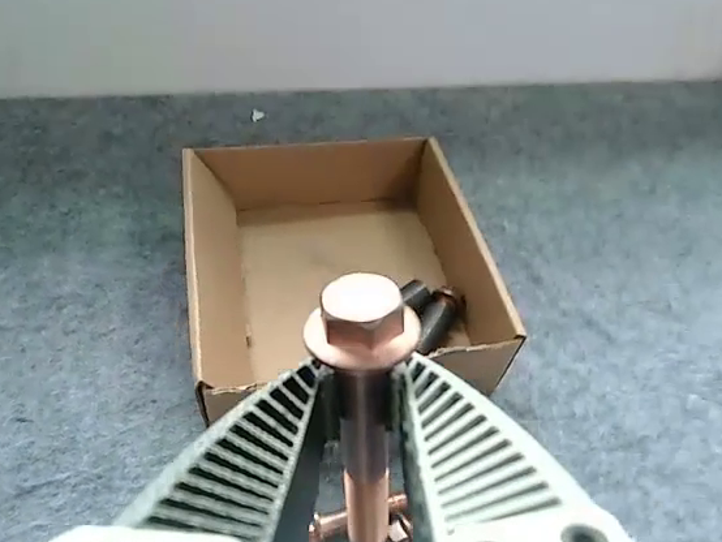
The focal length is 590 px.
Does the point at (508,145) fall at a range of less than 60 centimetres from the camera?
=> yes
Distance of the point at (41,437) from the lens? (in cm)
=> I'd estimate 27.8 centimetres.
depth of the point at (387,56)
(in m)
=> I'd estimate 0.469 metres.
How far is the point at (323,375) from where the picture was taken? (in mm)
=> I'd say 116 millimetres.
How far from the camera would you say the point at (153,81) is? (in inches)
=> It's about 17.5 inches away.
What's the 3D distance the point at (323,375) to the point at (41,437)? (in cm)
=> Somewhere around 22.2 centimetres.
